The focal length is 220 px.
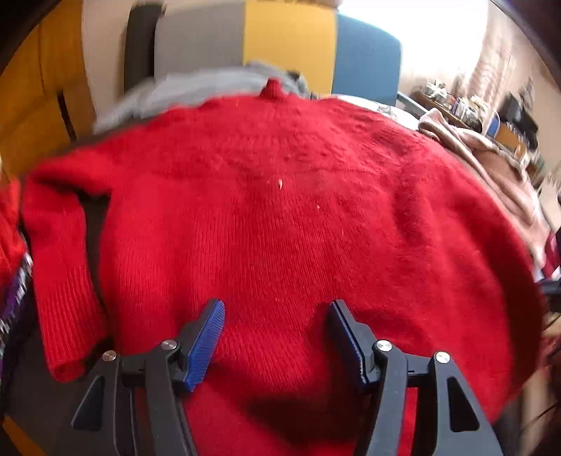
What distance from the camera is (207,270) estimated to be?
0.117 m

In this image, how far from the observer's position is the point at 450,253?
123 millimetres

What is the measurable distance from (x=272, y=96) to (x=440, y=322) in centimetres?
33.5

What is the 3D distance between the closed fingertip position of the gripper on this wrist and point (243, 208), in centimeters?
6.4

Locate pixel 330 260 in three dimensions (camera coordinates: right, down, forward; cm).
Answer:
(3.1, 0.9, 12.1)

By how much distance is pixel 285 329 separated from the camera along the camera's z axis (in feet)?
0.337

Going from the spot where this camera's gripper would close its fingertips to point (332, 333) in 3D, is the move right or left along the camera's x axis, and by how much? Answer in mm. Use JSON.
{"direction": "right", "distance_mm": 28}

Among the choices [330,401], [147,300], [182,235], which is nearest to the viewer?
[330,401]

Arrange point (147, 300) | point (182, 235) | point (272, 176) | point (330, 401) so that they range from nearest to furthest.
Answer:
point (330, 401)
point (147, 300)
point (182, 235)
point (272, 176)

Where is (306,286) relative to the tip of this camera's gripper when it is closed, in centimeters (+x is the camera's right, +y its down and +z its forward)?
(1.7, -1.2, -1.7)

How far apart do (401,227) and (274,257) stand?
94 millimetres

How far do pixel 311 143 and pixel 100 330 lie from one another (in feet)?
0.749

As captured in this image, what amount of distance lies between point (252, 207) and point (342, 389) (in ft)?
0.399

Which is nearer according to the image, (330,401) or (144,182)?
(330,401)

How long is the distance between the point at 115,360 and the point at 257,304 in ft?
0.246

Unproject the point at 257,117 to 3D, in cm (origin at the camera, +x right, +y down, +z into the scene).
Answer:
(-2.2, -15.1, 22.5)

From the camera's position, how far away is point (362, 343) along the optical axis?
0.075 metres

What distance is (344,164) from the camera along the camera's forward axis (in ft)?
0.563

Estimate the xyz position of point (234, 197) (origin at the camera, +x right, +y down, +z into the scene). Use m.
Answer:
(-0.029, -0.033, 0.150)

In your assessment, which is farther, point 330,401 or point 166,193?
point 166,193

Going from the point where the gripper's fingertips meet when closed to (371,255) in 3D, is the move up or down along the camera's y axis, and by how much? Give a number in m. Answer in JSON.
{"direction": "up", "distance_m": 0.028}

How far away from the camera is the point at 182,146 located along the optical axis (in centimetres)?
18.7

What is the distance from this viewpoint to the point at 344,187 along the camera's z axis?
0.506 feet

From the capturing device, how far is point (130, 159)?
179mm

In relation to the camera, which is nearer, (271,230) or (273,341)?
(273,341)

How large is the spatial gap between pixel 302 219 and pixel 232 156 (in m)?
0.094

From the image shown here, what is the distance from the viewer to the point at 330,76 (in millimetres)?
691
